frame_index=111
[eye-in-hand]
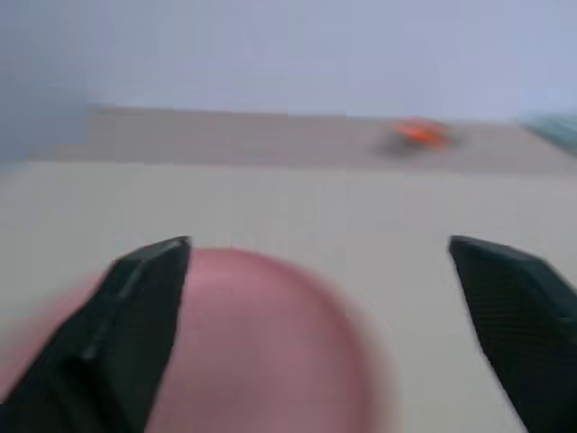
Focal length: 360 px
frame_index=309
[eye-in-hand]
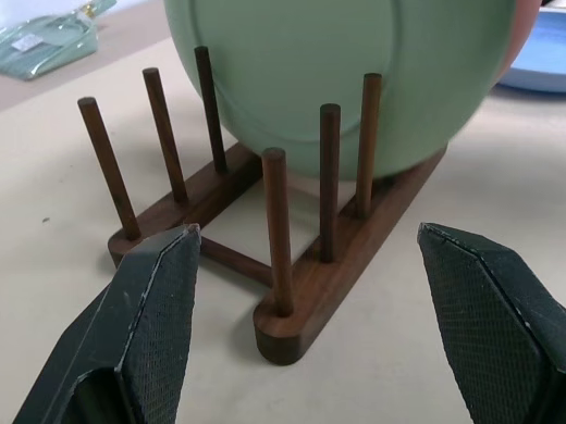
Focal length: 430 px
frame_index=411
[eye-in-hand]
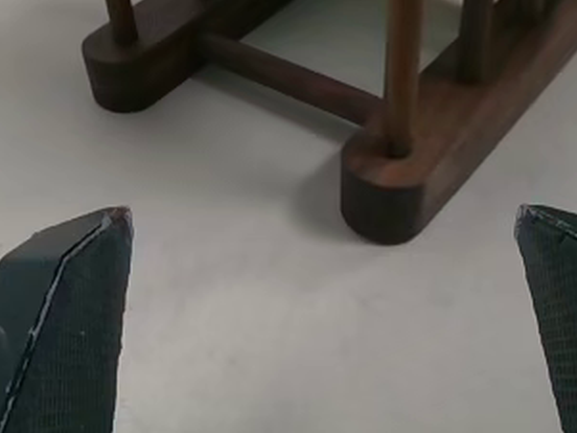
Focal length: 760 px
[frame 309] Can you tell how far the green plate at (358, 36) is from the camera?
Maybe 18.9 cm.

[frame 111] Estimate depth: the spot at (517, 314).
7.2 cm from the camera.

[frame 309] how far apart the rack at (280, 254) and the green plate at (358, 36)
10.4 cm or so.

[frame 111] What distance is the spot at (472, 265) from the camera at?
Somewhere near 8.8 cm.

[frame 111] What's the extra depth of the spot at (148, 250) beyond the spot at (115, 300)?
Looks like 2.1 cm.

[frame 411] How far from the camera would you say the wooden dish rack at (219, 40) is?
22.8 cm from the camera.

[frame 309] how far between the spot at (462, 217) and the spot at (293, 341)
Around 14.0 cm.

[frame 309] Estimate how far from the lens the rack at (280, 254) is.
I'd estimate 16.3 cm.

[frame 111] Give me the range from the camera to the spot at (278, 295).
Around 25.7 cm.

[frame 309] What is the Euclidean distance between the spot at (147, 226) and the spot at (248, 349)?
About 8.6 cm, straight-line.

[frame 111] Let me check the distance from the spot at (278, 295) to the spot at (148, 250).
They're about 18.2 cm apart.

